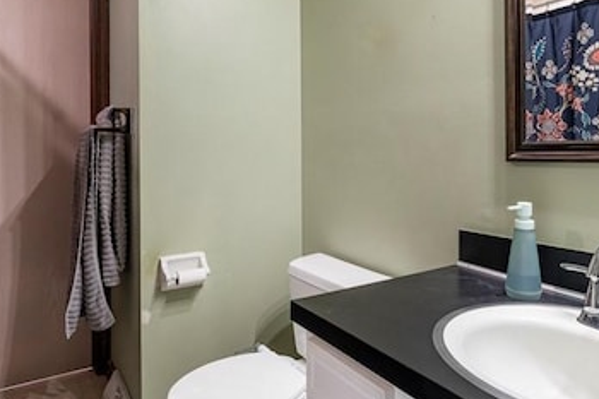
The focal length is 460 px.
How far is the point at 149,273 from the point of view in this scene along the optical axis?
5.57ft

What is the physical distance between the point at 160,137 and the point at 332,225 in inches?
28.3

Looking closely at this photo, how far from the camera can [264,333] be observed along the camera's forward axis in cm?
197

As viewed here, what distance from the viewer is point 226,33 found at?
5.71 ft

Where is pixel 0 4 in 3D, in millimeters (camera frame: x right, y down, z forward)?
(-1337, -881, 2044)

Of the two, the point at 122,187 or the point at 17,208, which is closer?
the point at 122,187

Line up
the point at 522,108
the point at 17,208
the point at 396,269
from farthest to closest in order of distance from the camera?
the point at 17,208, the point at 396,269, the point at 522,108

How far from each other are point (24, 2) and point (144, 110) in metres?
1.04

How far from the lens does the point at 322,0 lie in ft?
5.72

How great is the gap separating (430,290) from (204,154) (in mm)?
1030

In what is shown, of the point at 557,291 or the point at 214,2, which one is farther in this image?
the point at 214,2

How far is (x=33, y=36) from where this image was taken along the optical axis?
2111mm

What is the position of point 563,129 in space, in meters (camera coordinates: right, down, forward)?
(0.60, -0.16, 1.02)

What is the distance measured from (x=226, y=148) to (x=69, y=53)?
1.03 metres

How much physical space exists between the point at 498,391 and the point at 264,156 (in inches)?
54.5

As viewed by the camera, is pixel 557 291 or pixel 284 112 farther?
pixel 284 112

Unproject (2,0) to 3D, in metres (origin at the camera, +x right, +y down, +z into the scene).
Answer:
(-1.33, -0.90, 2.04)

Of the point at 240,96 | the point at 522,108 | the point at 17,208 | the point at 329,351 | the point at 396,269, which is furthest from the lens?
the point at 17,208

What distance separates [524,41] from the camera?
3.49ft

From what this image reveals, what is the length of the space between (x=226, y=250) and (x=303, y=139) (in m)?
0.55

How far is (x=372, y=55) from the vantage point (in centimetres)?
152

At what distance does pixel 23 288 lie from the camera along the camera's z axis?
87.3 inches

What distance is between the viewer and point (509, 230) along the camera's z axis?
1.15 m
